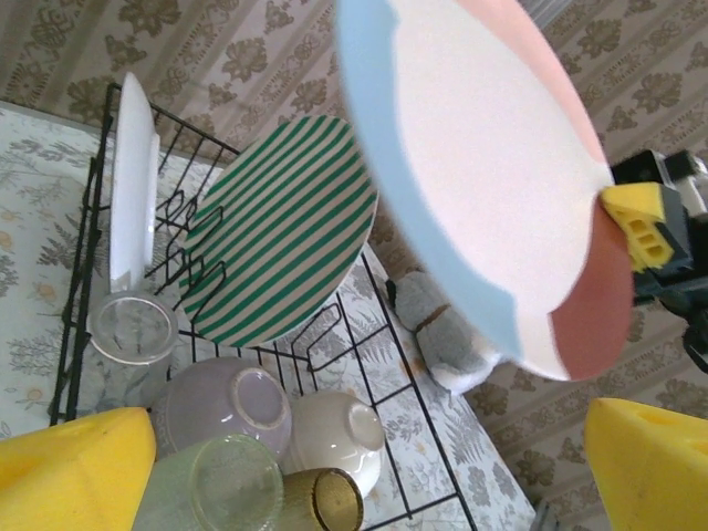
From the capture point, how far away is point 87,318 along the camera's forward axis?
268mm

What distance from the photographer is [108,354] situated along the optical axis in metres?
0.264

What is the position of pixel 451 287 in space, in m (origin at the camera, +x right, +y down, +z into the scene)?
(0.034, 0.008, 0.158)

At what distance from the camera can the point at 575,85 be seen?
0.773 metres

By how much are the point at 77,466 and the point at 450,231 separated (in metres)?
0.137

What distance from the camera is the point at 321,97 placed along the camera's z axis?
0.729 meters

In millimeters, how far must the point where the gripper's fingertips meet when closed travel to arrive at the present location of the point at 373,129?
102

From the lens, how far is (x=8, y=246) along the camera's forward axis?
1.181 feet

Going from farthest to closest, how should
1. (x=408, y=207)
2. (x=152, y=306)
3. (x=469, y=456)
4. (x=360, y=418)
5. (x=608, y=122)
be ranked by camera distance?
1. (x=608, y=122)
2. (x=469, y=456)
3. (x=360, y=418)
4. (x=152, y=306)
5. (x=408, y=207)

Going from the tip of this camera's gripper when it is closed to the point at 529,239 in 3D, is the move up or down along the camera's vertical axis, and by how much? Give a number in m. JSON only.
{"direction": "up", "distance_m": 0.048}

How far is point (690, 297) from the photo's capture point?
32.3 centimetres

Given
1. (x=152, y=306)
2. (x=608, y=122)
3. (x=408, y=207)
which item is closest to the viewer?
(x=408, y=207)

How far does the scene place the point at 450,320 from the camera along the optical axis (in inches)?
28.99

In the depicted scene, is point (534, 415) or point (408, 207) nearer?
point (408, 207)

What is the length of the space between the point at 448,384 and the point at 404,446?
145 mm

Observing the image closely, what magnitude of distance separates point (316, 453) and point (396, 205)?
0.973ft

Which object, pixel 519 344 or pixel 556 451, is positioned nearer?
pixel 519 344

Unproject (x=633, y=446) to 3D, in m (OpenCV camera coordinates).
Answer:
(0.050, 0.033, 0.077)

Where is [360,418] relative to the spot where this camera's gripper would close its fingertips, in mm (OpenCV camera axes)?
(0, 110, 314)

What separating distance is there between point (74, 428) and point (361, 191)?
1.028ft

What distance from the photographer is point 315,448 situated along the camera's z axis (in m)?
0.377

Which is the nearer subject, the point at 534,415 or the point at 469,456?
the point at 469,456

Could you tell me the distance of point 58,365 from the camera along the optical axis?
0.330 meters

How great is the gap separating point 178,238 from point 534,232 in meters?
0.418

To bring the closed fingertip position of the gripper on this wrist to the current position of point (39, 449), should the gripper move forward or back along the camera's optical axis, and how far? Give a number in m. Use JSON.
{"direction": "back", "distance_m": 0.020}

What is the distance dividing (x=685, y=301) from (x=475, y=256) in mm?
254

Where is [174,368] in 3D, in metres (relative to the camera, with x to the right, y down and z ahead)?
(-0.171, 0.096, 0.399)
